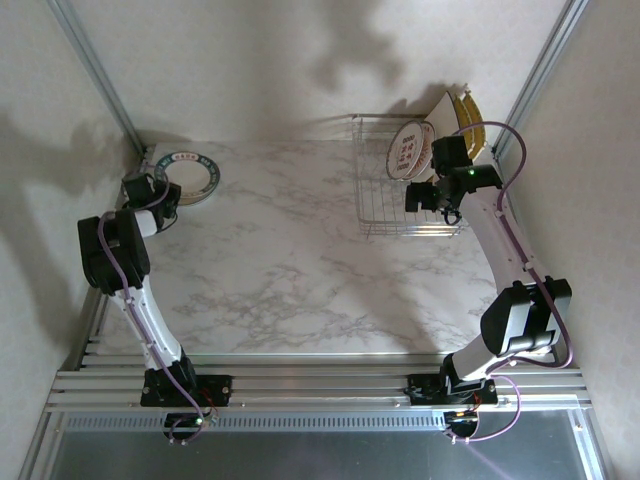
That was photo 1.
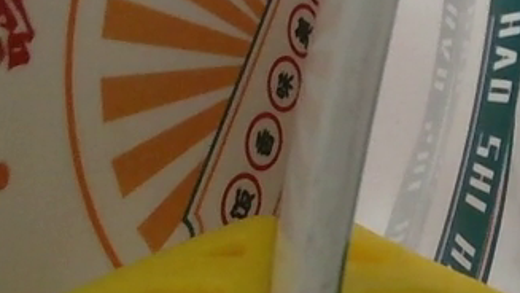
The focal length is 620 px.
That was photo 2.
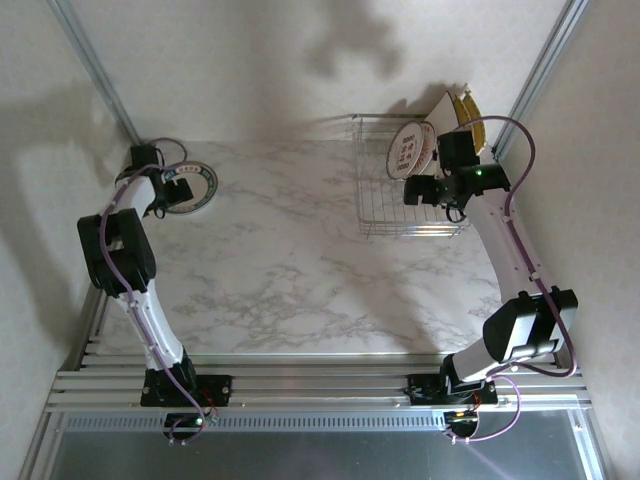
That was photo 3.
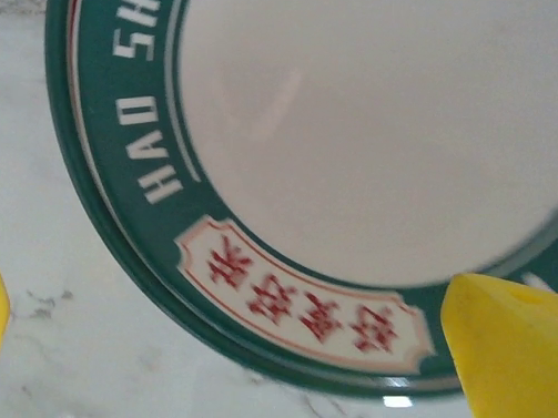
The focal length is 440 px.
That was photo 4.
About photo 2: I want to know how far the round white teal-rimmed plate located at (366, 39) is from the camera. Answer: 6.2 cm.
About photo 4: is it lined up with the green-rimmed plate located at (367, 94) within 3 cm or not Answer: No.
